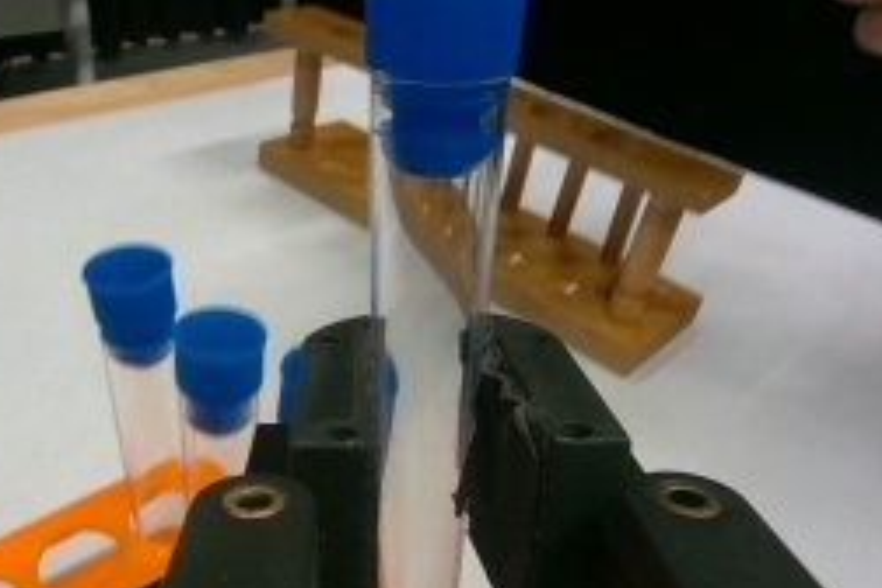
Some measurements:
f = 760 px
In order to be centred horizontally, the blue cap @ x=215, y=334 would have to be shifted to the right.
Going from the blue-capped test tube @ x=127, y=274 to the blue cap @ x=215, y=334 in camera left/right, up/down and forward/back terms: 2 centimeters right, 1 centimeter down and 1 centimeter back.
